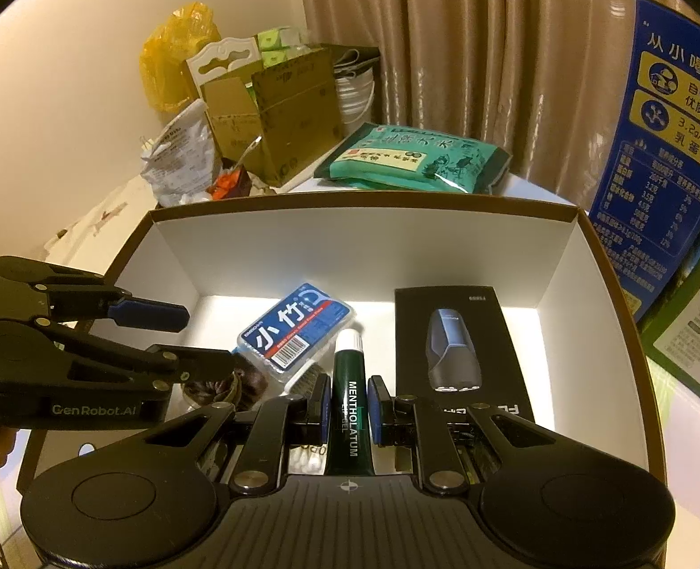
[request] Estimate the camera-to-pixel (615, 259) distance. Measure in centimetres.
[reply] 21.0 centimetres
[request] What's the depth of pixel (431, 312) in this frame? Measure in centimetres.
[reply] 22.5 centimetres
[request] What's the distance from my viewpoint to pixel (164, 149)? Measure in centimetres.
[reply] 82.8 centimetres
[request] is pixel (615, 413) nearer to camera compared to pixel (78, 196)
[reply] yes
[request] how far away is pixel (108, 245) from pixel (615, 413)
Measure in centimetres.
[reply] 128.9 centimetres
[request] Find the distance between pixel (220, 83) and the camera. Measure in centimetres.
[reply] 82.8 centimetres
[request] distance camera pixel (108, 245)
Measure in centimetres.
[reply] 93.4 centimetres
